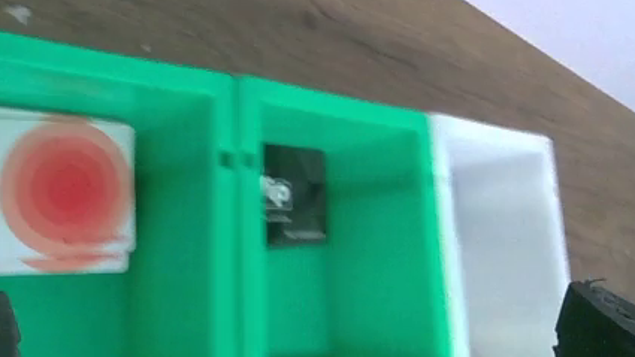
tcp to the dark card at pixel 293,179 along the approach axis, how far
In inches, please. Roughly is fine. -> 8 inches.
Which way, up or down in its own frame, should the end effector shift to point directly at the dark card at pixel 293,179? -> Down.
